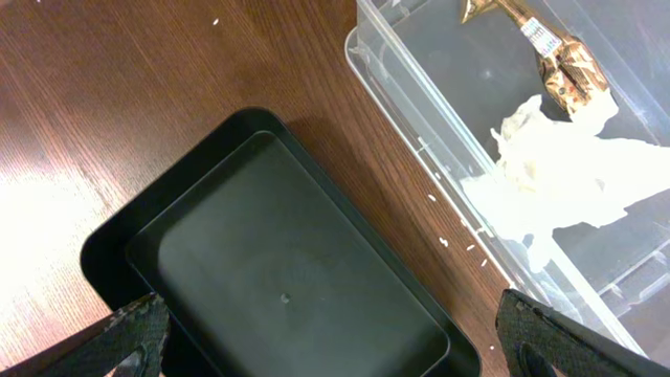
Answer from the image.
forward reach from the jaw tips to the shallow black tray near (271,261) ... 17 centimeters.
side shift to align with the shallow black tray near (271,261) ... 6 centimeters left.
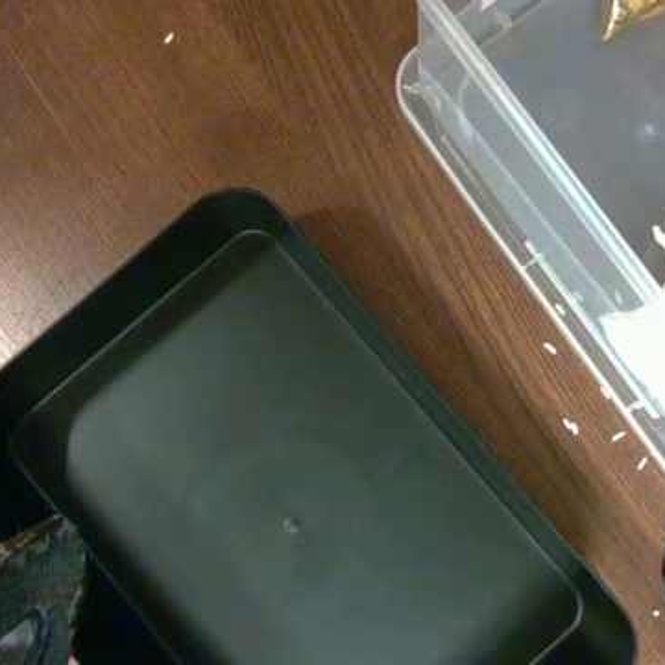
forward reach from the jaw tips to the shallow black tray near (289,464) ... 16 centimeters.
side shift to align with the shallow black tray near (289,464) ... 4 centimeters left.
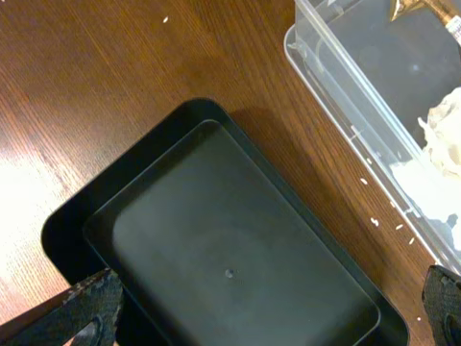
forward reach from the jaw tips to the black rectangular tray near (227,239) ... 17 centimeters.
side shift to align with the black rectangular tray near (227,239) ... 5 centimeters left.
